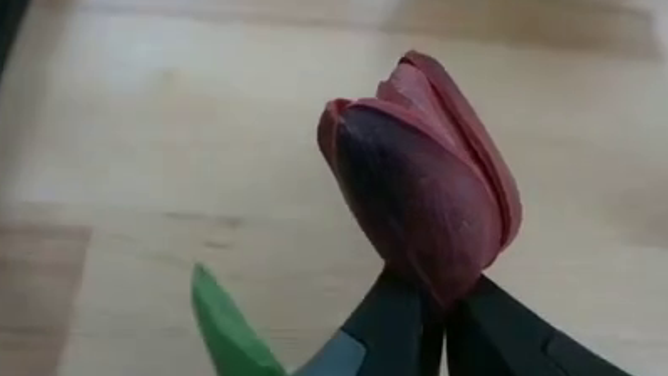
Query: Does the spot at 187,2 lie farther from the camera than the green leaf @ 232,339?
(1) No (2) Yes
Result: (2)
Query: Give me the depth of the spot at 343,153.
(1) 6.1 inches (2) 3.6 inches
Result: (2)
Query: camera to the spot at 615,120 longer than camera to the dark maroon flower @ 425,202?
(1) No (2) Yes
Result: (2)
Query: If I drew a straight line from the dark maroon flower @ 425,202 to the green leaf @ 232,339, how long would it be?
(1) 1.6 inches (2) 0.9 inches (3) 2.9 inches
Result: (3)
Query: Next: the spot at 54,198 or the spot at 212,34, which is closer to the camera?
(1) the spot at 212,34 (2) the spot at 54,198
Result: (2)
Query: Let me know the depth of the spot at 589,138.
(1) 11.6 inches (2) 19.8 inches (3) 6.8 inches
Result: (3)
Query: What distance is the spot at 301,203 from the camera at?
(1) 10.3 inches (2) 6.2 inches (3) 3.7 inches
Result: (2)
Query: What distance separates the spot at 301,203 from the spot at 343,153?
(1) 4.4 inches (2) 1.6 inches (3) 1.0 inches (4) 2.7 inches
Result: (4)
